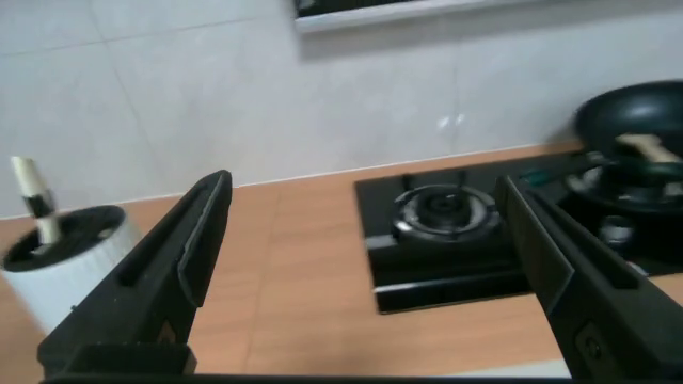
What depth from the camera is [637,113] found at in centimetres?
69.7

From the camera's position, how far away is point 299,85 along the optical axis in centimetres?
82.0

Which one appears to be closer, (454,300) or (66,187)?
(454,300)

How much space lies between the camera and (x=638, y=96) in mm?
702

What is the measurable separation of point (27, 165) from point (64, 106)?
52.4 cm

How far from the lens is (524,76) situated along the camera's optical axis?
2.773ft

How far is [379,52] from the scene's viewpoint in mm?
793

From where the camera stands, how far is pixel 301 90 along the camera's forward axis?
82.5cm

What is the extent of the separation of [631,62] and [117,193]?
135.9cm

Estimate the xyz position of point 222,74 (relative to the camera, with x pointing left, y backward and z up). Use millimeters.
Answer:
(264, -797, 268)

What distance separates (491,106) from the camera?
0.880 meters

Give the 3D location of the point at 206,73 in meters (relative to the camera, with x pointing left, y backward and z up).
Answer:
(0.300, -0.794, 0.269)

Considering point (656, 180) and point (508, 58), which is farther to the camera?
point (508, 58)

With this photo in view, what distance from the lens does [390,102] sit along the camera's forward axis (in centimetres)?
85.7

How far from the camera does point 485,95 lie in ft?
2.833

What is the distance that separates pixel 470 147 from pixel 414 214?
1.135ft

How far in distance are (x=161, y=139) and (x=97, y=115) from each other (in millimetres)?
149

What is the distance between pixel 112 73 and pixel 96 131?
0.162 meters

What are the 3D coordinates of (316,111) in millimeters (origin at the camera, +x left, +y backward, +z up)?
(53, -856, 195)

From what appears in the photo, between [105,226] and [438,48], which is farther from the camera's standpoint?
[438,48]

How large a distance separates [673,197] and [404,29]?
22.77 inches
